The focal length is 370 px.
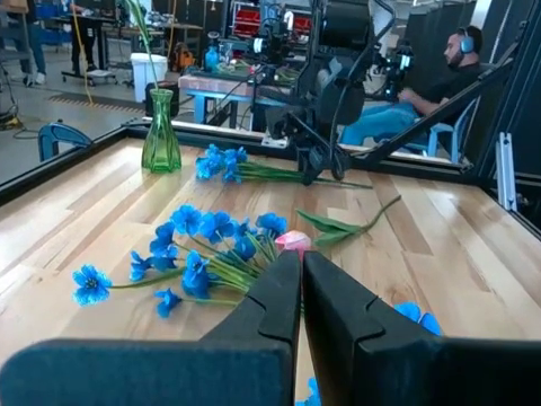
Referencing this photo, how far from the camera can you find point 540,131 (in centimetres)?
70.7

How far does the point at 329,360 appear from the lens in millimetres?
75

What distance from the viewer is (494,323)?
13.84 inches

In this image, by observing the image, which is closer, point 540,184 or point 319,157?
point 319,157

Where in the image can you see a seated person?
(437,91)

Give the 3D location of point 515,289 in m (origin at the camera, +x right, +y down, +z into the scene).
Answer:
(0.278, 0.098, 0.409)

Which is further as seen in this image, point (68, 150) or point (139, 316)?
point (68, 150)

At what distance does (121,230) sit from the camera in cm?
43.2

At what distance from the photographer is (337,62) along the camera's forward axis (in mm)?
474

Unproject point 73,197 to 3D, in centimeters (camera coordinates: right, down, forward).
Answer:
(-26.7, -0.7, 49.4)

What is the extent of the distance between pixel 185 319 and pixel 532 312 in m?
0.348

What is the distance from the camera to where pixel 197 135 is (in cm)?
76.3

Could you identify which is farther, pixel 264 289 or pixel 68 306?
pixel 68 306

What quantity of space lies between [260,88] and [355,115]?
1436mm

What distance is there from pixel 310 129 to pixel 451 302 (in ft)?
0.999

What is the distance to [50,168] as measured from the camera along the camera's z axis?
1.798ft

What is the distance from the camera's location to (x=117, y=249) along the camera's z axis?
39.5 centimetres

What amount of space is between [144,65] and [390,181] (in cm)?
503.9
